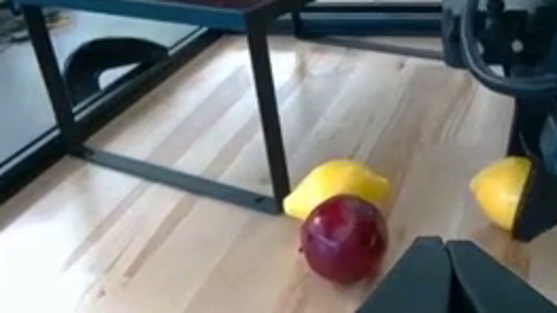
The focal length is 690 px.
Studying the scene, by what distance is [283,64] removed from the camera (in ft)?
2.418

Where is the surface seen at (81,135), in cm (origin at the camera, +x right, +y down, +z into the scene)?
(-15.9, -1.7, 60.0)

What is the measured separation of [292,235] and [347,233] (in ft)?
0.244

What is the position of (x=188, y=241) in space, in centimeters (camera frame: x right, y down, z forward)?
(-5.5, 5.4, 44.6)

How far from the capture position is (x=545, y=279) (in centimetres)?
35.7

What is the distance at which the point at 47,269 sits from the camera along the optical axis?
0.441 metres

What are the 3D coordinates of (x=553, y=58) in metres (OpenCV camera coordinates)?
(0.135, -0.048, 0.322)

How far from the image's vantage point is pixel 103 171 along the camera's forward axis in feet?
1.818

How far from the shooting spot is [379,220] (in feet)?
1.254

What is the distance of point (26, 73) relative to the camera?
153.18 inches

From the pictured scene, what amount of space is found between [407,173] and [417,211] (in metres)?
0.056

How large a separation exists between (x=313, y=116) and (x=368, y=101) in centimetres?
5.5

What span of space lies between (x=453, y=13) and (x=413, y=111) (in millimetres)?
249

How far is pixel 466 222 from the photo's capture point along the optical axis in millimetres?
420

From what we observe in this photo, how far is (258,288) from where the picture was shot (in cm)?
39.0

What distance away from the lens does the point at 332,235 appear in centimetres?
36.9
